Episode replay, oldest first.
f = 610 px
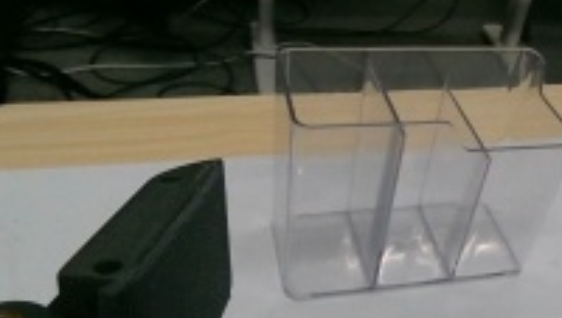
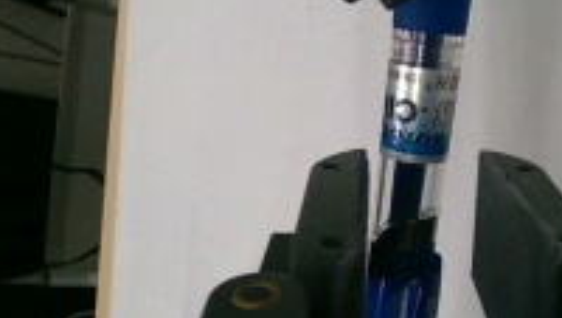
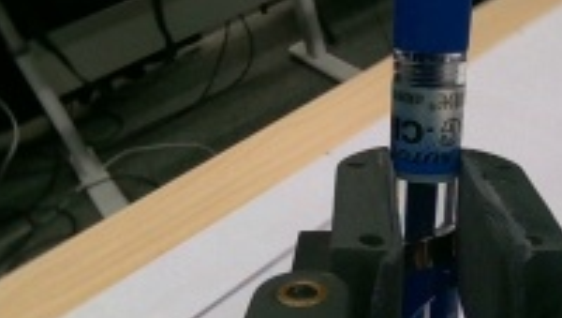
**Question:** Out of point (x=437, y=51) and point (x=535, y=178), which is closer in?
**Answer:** I'd say point (x=437, y=51).

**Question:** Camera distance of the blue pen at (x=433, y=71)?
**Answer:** Roughly 8.4 cm.

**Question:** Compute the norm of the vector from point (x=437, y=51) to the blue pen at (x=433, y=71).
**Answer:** Around 0.3 cm, point to point.

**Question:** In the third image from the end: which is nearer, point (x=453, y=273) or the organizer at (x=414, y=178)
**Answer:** I'd say the organizer at (x=414, y=178).

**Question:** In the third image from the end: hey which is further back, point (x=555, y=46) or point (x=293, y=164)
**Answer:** It would be point (x=555, y=46).

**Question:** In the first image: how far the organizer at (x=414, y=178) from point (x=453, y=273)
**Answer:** About 7.1 cm, straight-line.

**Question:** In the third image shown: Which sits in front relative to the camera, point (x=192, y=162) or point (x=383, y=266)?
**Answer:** It looks like point (x=383, y=266) is nearer.

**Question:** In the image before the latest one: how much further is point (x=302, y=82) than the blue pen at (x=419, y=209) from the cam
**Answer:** by 16.9 cm

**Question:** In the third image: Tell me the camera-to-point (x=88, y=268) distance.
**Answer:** Roughly 41.8 cm.

